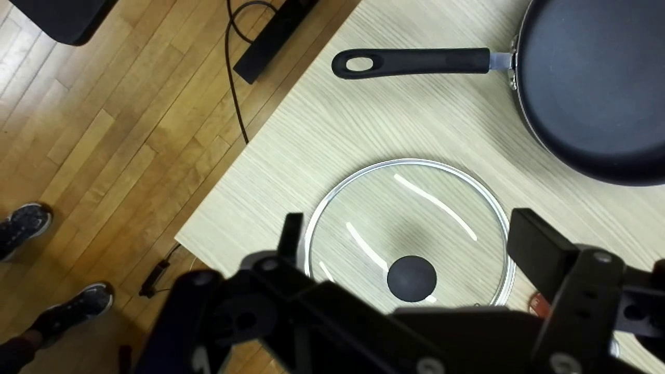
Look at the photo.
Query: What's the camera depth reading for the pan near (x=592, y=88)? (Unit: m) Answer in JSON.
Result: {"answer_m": 0.46}
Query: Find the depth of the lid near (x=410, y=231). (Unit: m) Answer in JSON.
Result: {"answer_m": 0.51}
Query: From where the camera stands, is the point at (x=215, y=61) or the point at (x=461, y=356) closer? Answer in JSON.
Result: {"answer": "point at (x=461, y=356)"}
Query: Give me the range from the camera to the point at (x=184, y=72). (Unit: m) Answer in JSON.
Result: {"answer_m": 1.29}
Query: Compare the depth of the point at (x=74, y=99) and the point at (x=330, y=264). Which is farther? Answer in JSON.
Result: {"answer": "point at (x=74, y=99)"}
